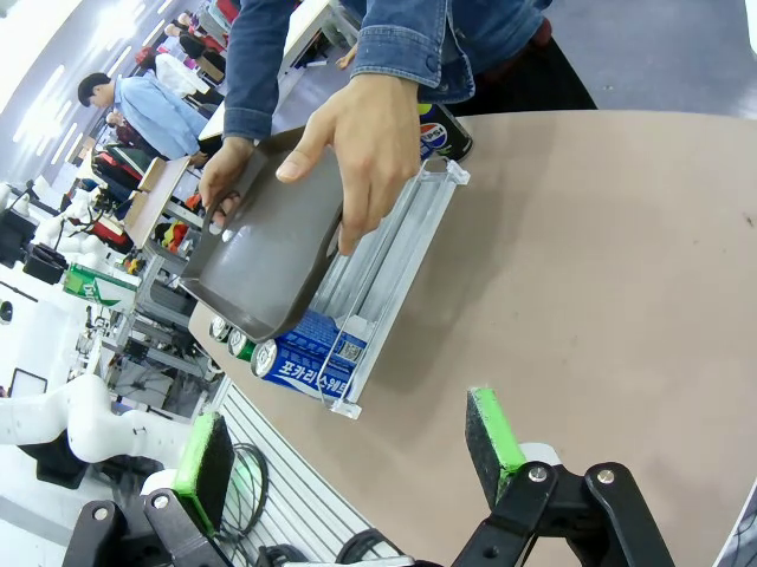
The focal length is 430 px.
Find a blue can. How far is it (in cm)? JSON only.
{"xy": [316, 333], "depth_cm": 51.5}
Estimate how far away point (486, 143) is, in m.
0.61
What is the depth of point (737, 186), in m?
0.33
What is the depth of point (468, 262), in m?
0.54
